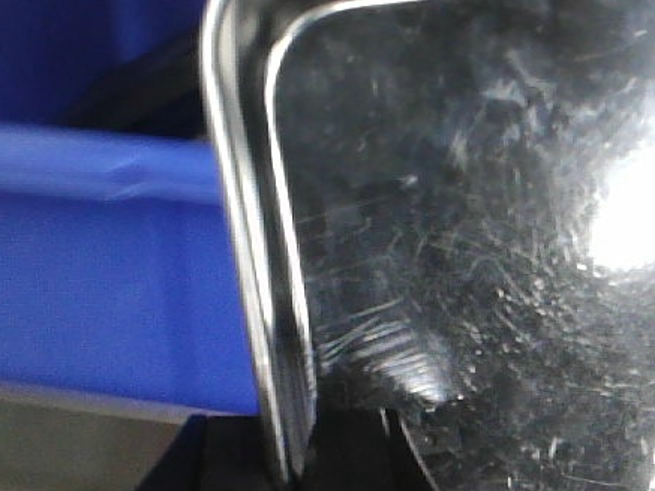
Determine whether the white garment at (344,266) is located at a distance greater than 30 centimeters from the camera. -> The camera can't see the white garment from here.
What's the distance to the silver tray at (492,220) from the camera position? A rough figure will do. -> The silver tray at (492,220) sits about 14 centimeters away.
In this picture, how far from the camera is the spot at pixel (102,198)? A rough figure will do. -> Around 31 centimeters.
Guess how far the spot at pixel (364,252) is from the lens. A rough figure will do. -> 14 centimeters, roughly.
